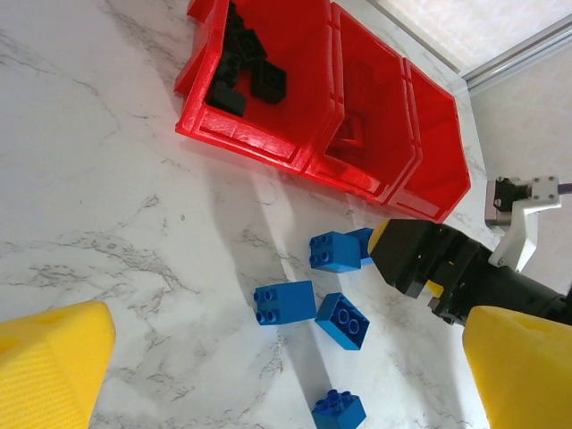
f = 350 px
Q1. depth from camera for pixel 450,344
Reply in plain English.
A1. It's about 458mm away.

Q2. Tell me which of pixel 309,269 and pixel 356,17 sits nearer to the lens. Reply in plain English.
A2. That would be pixel 309,269.

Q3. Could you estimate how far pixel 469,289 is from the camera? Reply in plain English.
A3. I'd estimate 260mm.

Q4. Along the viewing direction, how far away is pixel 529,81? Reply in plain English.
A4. 721mm or so.

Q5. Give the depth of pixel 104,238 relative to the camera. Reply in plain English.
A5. That's 239mm.

